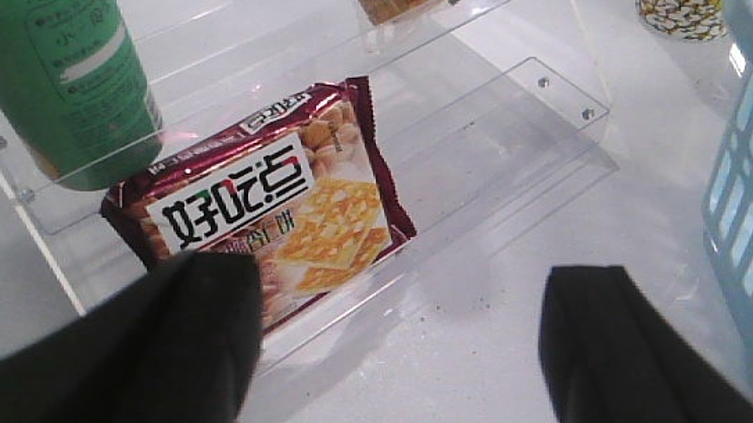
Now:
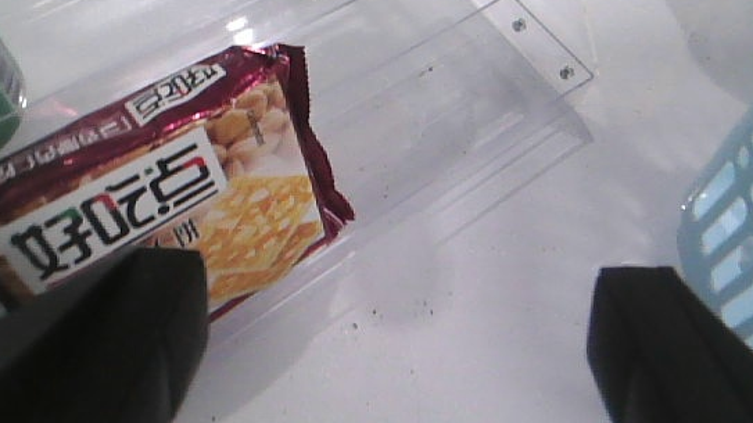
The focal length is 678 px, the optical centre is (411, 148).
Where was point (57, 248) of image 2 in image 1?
[194, 222]
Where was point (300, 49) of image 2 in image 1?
[365, 78]
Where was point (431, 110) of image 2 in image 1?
[476, 154]
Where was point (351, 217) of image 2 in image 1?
[413, 233]
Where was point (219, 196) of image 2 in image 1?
[309, 192]
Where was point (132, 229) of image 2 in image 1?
[246, 212]
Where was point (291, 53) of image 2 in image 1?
[359, 82]
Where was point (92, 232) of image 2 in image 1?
[218, 211]
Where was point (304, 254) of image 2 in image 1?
[376, 258]
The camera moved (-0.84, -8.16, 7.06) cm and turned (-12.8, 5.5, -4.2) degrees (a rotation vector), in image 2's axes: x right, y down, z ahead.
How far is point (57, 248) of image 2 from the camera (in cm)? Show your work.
Match in image 1: (194, 222)
Lens distortion: small
Corrected for the turn = (194, 222) rotated by (12.8, -5.5, 4.2) degrees = (119, 51)
Shift in y = 51 - 248 = -197 px
Pixels from centre = 51 - 148 = -97 px
Depth = (focal length * move down - pixels from centre * move ahead) / shift = (678 * (-8.16) - (-97) * 7.06) / (-197) = (-5532.48 - (-684.82)) / (-197) = -4847.66 / (-197) = 24.6 cm
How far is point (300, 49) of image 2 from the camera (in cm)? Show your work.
Match in image 1: (365, 78)
Lens distortion: small
Corrected for the turn = (365, 78) rotated by (12.8, -5.5, 4.2) degrees = (306, -89)
Shift in y = -89 - 49 = -138 px
Pixels from centre = -89 - 148 = -237 px
Depth = (focal length * move down - pixels from centre * move ahead) / shift = (678 * (-8.16) - (-237) * 7.06) / (-138) = (-5532.48 - (-1673.22)) / (-138) = -3859.26 / (-138) = 28.0 cm
